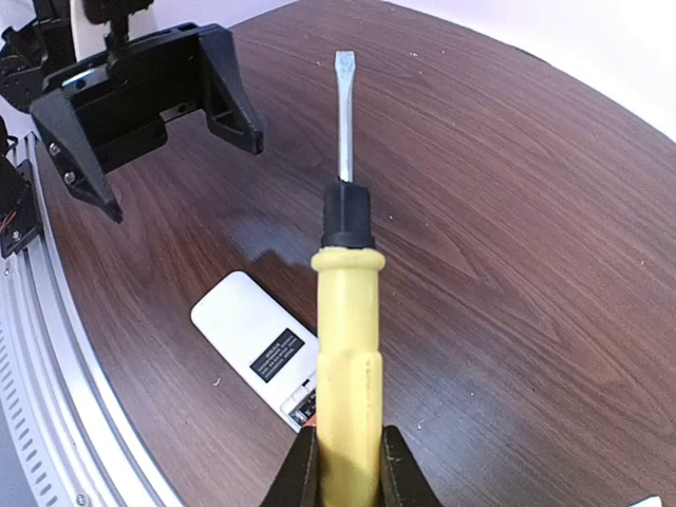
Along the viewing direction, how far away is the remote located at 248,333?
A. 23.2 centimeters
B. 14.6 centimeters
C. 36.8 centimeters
A.

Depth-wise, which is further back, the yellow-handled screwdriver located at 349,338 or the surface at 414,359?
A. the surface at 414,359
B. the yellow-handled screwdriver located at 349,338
A.

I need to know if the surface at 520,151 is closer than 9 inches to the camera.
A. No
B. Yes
A.

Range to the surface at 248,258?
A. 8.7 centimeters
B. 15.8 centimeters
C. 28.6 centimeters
C.

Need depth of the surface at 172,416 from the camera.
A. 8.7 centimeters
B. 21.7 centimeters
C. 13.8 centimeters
B.

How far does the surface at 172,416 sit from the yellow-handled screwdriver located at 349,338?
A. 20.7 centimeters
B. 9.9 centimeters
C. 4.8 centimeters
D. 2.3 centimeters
A.

